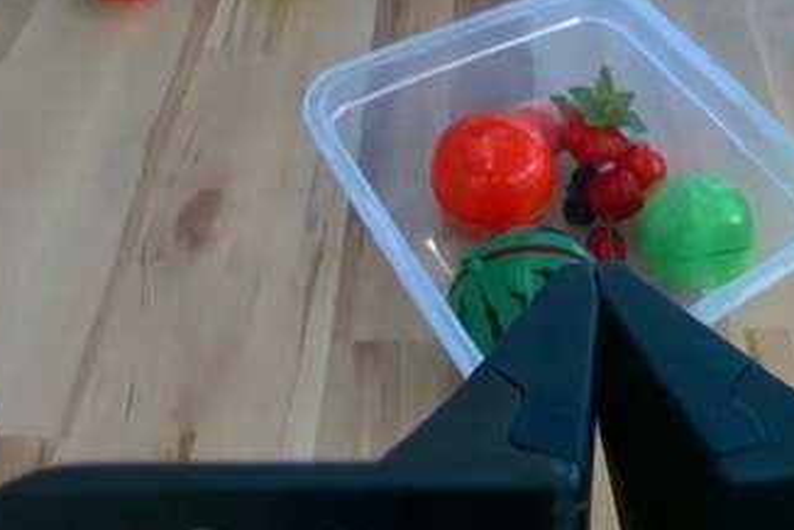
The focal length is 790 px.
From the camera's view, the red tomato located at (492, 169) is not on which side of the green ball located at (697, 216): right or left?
right
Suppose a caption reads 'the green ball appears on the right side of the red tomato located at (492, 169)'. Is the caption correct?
yes
